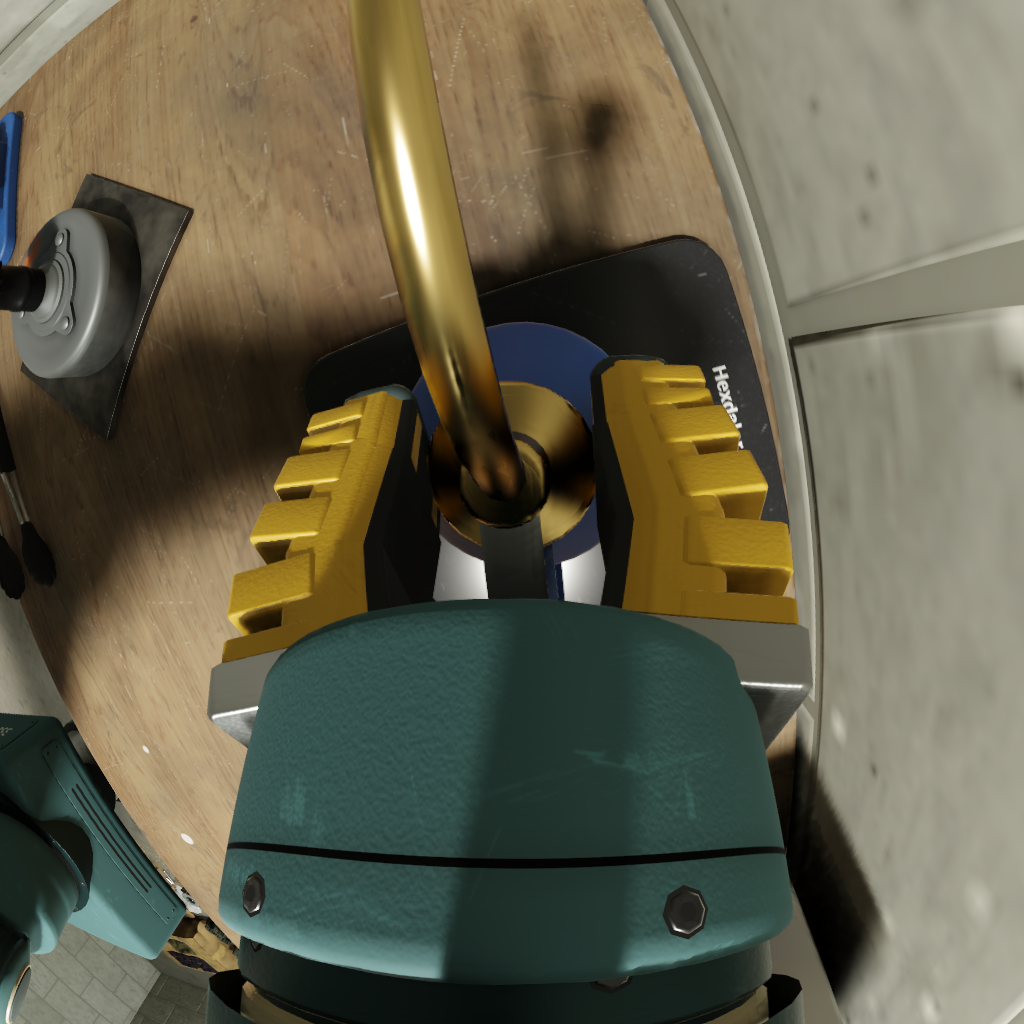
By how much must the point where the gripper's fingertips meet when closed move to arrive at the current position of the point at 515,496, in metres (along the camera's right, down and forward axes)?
(0.001, 0.010, -0.019)

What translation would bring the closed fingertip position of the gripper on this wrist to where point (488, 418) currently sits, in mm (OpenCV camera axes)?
(-3, 1, -49)

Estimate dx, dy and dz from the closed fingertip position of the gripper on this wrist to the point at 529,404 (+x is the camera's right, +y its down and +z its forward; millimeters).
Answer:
(4, -10, -5)

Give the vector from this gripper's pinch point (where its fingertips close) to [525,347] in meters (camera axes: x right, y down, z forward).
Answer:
(0.004, -0.032, 0.022)

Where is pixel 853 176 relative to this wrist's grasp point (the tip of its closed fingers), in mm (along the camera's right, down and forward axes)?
(114, -98, 5)

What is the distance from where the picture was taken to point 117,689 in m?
0.333

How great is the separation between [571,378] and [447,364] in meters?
0.082

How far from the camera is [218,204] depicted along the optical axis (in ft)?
0.793

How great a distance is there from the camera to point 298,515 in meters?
0.086

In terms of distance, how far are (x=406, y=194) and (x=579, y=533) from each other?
0.115 meters

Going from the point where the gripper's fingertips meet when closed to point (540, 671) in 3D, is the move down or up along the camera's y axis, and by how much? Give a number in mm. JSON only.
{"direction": "down", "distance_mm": 26}

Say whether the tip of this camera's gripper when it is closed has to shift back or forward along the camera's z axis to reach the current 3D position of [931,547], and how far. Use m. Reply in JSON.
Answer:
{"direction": "forward", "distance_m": 0.019}

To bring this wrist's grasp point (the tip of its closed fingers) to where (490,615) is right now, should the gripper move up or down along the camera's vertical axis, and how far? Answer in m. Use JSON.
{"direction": "down", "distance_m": 0.022}

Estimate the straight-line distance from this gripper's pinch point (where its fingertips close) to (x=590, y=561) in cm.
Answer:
14.7

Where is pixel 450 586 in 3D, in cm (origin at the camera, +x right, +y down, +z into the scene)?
(-3.1, 3.8, 26.4)

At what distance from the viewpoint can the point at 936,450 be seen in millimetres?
126

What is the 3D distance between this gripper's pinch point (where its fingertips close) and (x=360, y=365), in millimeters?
155

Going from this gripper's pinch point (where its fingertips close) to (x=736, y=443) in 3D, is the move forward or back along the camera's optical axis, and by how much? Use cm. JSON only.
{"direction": "back", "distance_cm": 3.1}

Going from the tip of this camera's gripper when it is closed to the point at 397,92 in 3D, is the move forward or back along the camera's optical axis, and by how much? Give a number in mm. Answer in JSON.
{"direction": "back", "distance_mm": 79}
